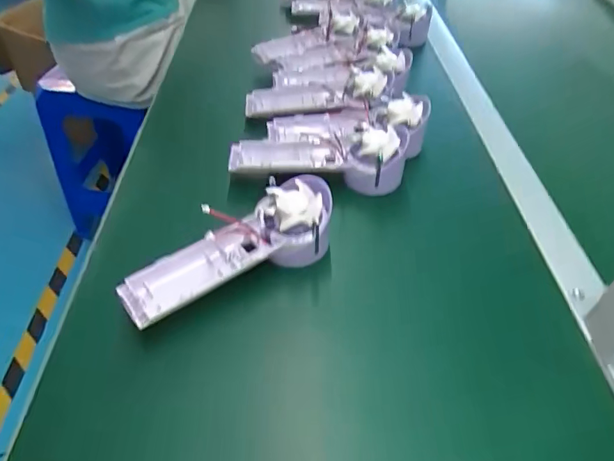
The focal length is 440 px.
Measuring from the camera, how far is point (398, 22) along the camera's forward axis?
689mm

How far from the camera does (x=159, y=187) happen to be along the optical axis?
1.551m

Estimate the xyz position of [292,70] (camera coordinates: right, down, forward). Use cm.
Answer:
(-1.7, -20.1, 55.7)

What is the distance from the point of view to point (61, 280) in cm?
122.5

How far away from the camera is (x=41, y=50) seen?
1167 millimetres

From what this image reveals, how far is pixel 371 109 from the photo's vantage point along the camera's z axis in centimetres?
49.1

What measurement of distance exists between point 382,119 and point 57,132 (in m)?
0.967

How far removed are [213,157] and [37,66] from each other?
0.540 metres

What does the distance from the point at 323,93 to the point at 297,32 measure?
0.509 feet

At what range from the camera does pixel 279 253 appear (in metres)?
0.359

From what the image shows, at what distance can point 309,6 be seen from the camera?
69.4cm

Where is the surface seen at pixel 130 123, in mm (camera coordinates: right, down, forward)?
(-408, -248, 1063)

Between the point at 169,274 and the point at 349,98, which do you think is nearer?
the point at 169,274

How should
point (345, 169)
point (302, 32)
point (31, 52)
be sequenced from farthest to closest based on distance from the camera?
point (31, 52), point (302, 32), point (345, 169)

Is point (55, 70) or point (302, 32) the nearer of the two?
point (302, 32)

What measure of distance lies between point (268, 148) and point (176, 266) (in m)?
0.164

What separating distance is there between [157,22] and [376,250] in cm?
71.2

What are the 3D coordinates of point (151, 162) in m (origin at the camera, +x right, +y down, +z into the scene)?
(-0.529, -0.234, 1.561)

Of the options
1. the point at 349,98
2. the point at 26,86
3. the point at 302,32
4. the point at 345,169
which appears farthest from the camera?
the point at 26,86

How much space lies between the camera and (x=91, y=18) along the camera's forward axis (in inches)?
32.83

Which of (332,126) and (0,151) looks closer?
(332,126)

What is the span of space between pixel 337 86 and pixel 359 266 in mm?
222

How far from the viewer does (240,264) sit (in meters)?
0.347
